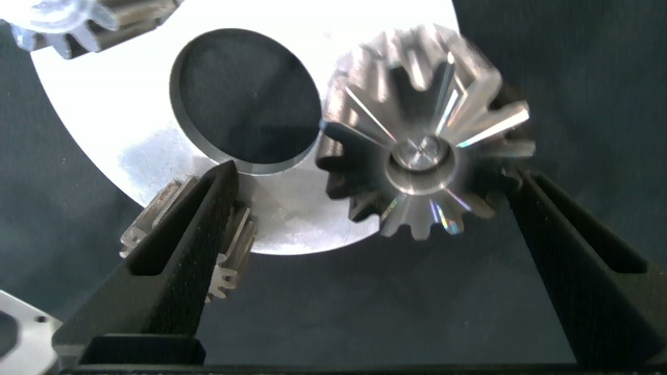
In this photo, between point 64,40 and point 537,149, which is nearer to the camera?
point 64,40

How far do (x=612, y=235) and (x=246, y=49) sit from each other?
0.12 meters

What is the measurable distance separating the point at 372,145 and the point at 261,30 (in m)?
0.05

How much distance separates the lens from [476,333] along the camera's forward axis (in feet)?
0.55

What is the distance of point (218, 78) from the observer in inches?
4.38

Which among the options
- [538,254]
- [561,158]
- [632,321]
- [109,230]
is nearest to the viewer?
[632,321]

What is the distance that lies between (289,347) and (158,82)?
150 millimetres

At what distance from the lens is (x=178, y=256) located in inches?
3.21

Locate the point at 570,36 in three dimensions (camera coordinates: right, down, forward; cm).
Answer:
(6.7, -4.4, 9.7)

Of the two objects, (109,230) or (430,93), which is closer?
(430,93)

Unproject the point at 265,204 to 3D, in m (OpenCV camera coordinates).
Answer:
(-0.029, 0.006, 0.133)

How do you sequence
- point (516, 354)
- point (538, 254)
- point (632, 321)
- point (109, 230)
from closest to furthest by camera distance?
point (632, 321)
point (538, 254)
point (109, 230)
point (516, 354)

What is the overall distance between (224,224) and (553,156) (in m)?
0.12

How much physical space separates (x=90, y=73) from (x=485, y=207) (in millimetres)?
128

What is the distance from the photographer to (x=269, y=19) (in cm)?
9.4

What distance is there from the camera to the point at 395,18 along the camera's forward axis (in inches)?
3.49

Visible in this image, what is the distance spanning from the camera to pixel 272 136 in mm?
123

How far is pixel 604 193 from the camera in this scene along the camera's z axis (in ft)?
0.42

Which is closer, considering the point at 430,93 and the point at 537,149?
the point at 430,93

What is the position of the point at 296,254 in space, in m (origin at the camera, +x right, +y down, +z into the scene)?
(-0.018, 0.028, 0.145)

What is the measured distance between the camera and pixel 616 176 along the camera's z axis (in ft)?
0.40

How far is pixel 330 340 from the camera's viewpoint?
7.11 inches

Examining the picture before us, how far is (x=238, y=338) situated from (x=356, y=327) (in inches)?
2.68
